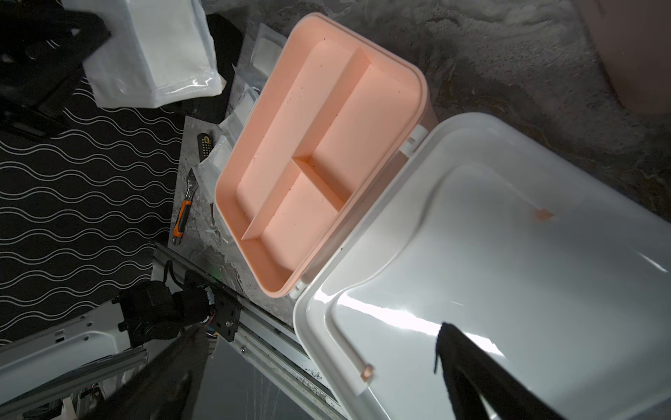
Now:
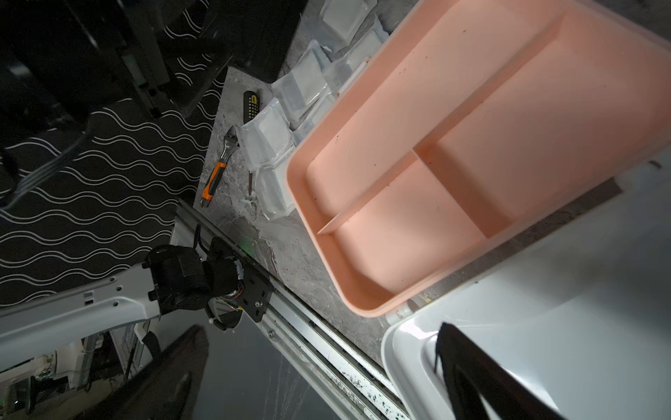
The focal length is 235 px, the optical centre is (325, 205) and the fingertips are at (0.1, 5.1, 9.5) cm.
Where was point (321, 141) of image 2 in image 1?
[241, 165]
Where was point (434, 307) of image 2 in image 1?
[324, 276]
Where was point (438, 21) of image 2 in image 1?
[305, 61]
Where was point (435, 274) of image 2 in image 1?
[313, 249]
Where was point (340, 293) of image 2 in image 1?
[260, 284]
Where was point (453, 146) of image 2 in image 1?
[324, 151]
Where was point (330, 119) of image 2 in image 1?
[241, 146]
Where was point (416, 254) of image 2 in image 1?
[310, 239]
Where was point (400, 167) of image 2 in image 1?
[292, 174]
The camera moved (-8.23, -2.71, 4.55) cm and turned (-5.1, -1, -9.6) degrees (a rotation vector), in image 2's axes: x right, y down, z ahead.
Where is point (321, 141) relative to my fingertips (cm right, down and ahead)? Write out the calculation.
Same point in image 1: (241, 165)
Lens distortion: small
Corrected for the turn = (241, 165) rotated by (5.1, 1, 9.6) degrees = (254, 130)
Shift in x = 254 - 321 = -67 px
Pixels from centre = 254 - 325 = -71 px
Depth = (focal length * move right - pixels from centre * move ahead) / shift = (235 * (-8.23) - (-71) * 4.55) / (-67) = (-1934.05 - (-323.05)) / (-67) = -1611 / (-67) = 24.0 cm
Right of the camera: about -0.4 cm
Down from the camera: about -6.1 cm
From the fingertips = (right, down, depth) - fingertips = (-0.4, -6.1, 24.0) - (0.1, 5.1, 9.5) = (-0.5, -11.2, 14.5) cm
Between the fingers? no
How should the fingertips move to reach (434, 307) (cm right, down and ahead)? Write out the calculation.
Same point in image 1: (324, 276)
Lens distortion: small
Corrected for the turn = (324, 276) rotated by (5.1, 1, 9.6) degrees = (318, 253)
Shift in x = 318 - 434 = -116 px
Pixels from centre = 318 - 325 = -7 px
Depth = (focal length * move right - pixels from centre * move ahead) / shift = (235 * (-8.23) - (-7) * 4.55) / (-116) = (-1934.05 - (-31.85)) / (-116) = -1902.2 / (-116) = 16.4 cm
Right of the camera: about 7.6 cm
Down from the camera: about 6.6 cm
From the fingertips = (right, down, depth) - fingertips = (7.6, 6.6, 16.4) - (0.1, 5.1, 9.5) = (7.5, 1.5, 6.9) cm
Between the fingers? no
